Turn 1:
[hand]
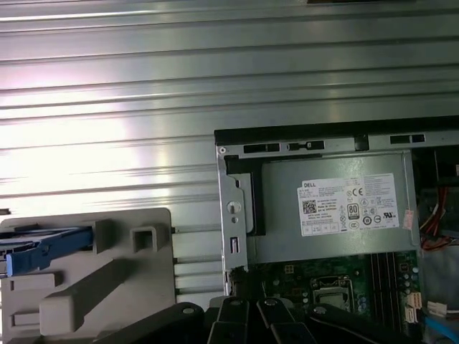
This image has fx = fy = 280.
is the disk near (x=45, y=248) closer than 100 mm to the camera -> Nope
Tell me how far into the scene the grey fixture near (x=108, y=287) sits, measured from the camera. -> 310 mm
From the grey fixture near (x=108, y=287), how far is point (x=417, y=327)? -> 375 mm
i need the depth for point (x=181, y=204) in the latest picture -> 372 mm
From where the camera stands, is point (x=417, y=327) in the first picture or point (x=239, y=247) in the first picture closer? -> Point (x=239, y=247) in the first picture
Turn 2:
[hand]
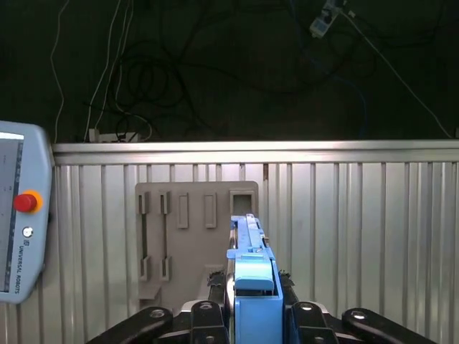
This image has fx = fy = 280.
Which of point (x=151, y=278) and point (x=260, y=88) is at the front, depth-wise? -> Point (x=151, y=278)
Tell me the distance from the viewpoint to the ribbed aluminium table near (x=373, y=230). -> 480 mm
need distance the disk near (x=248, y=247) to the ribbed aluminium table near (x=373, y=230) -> 393 mm
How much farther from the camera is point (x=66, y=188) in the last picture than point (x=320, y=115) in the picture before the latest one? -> 106 mm
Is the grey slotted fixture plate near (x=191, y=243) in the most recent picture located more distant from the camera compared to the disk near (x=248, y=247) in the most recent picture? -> Yep
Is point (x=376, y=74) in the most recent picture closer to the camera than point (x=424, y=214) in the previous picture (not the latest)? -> Nope
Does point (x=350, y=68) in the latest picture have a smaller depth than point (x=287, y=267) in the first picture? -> Nope
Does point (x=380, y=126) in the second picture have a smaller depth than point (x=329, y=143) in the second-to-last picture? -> Nope
